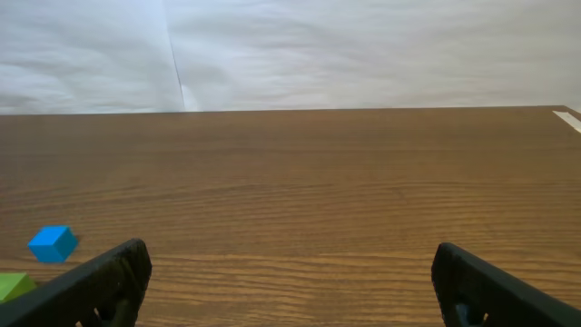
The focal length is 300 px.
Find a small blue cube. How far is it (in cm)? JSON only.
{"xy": [53, 243], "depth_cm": 30.0}
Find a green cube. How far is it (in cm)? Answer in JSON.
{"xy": [16, 282], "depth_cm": 25.8}
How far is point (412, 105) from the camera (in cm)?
61.7
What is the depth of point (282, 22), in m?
0.54
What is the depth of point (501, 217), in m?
0.34
